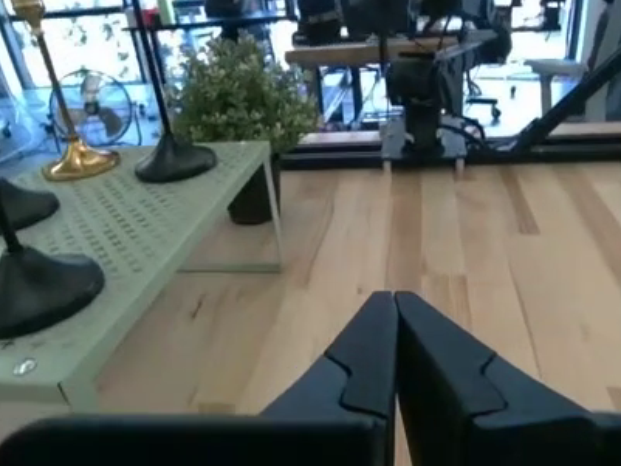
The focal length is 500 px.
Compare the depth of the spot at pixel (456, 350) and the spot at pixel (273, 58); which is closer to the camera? the spot at pixel (456, 350)
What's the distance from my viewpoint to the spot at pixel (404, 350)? roughly 85 mm
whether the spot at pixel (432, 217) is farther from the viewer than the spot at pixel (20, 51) no
